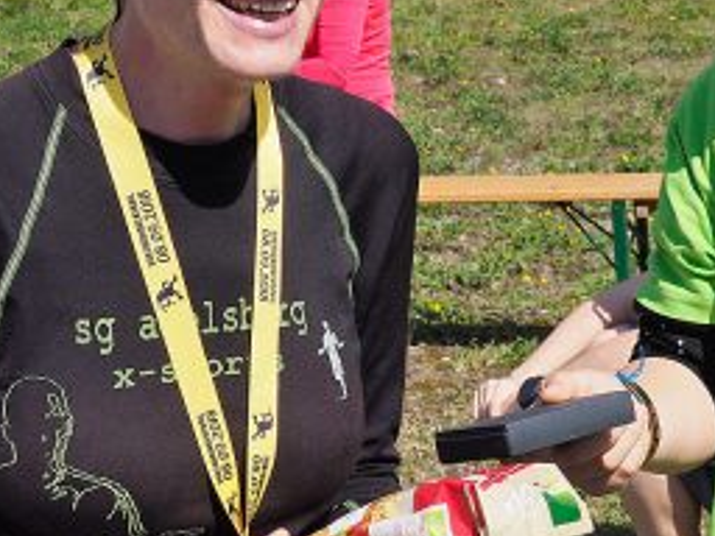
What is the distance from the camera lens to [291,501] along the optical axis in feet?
7.28

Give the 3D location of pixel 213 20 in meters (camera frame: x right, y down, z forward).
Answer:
(-0.14, -0.24, 2.11)

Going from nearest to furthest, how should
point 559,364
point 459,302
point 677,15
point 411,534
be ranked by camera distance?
point 411,534 → point 559,364 → point 459,302 → point 677,15

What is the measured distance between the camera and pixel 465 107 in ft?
36.3

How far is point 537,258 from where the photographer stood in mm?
8598

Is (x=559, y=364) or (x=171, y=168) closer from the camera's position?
(x=171, y=168)

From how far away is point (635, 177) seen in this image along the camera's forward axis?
7206mm

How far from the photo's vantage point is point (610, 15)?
511 inches

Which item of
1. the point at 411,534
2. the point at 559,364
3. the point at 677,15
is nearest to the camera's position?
the point at 411,534

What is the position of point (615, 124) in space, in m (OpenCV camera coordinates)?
(1.24, -0.69, 10.49)

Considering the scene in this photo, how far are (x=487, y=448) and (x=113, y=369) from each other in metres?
0.36

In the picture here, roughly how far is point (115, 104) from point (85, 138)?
47 mm

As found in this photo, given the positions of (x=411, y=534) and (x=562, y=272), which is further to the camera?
(x=562, y=272)

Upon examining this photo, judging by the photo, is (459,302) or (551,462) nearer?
(551,462)

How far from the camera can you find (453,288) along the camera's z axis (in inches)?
326

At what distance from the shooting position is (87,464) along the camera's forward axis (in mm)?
2105

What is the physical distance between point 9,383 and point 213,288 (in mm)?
215

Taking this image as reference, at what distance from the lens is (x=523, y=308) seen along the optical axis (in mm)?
7992

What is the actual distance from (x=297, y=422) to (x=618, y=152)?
25.9 feet

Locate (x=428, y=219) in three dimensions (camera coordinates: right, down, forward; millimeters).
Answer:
(296, -203, 9160)

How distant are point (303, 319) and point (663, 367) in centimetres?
41

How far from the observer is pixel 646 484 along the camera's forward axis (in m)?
4.87

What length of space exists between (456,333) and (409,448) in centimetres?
127
